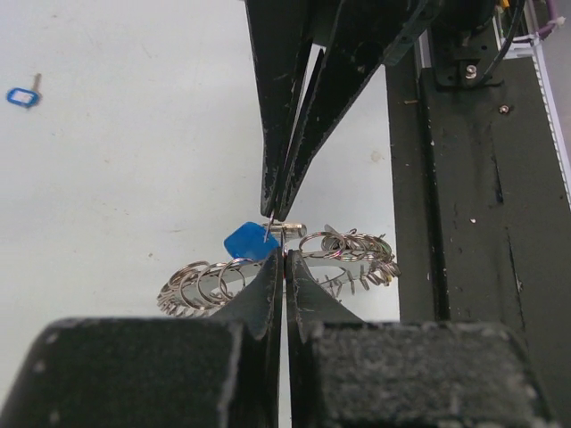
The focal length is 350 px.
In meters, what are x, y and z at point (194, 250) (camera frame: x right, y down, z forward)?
(-0.096, 0.034, 0.357)

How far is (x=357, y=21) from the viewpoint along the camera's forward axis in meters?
0.096

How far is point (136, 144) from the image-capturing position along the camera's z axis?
16.15 inches

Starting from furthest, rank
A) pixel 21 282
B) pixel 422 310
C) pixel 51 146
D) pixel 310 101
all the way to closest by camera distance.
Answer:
1. pixel 51 146
2. pixel 21 282
3. pixel 422 310
4. pixel 310 101

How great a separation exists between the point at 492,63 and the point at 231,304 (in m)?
0.388

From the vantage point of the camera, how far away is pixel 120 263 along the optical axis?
0.362m

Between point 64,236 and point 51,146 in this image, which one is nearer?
point 64,236

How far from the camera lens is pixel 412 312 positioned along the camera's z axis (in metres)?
0.317

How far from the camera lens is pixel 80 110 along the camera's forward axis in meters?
0.438

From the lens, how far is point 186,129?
409mm

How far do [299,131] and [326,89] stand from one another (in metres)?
0.020

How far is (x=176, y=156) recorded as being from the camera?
0.399 m

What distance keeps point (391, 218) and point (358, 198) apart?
0.127ft

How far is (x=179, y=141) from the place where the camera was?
0.405 metres

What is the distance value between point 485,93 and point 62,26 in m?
0.568

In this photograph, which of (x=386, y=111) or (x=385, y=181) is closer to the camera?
(x=385, y=181)

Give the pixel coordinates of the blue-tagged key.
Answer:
(249,242)

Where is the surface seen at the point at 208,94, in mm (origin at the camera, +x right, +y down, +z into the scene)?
(-98, -150, 423)

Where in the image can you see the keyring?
(199, 287)
